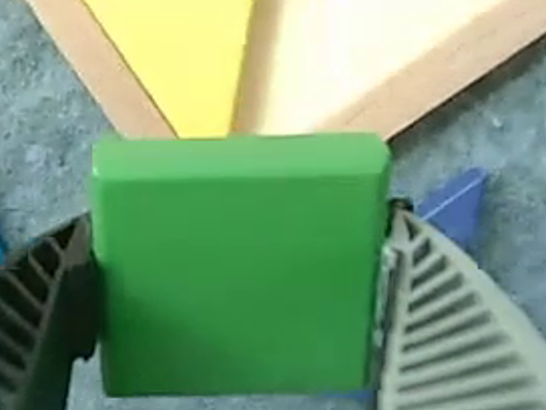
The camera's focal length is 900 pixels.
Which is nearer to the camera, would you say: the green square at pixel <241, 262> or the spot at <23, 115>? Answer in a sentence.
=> For the green square at pixel <241, 262> versus the spot at <23, 115>, closer to the camera is the green square at pixel <241, 262>.
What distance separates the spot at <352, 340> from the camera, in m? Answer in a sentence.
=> The spot at <352, 340> is at a depth of 0.121 m.
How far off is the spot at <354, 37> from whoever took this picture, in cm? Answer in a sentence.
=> The distance between the lens and the spot at <354, 37> is 18.0 cm.
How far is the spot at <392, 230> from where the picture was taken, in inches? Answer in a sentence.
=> The spot at <392, 230> sits 4.8 in from the camera.
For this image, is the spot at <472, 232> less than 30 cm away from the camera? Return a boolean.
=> true
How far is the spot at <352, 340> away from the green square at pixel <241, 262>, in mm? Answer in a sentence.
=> From the spot at <352, 340> to the green square at pixel <241, 262> it is 18 mm.
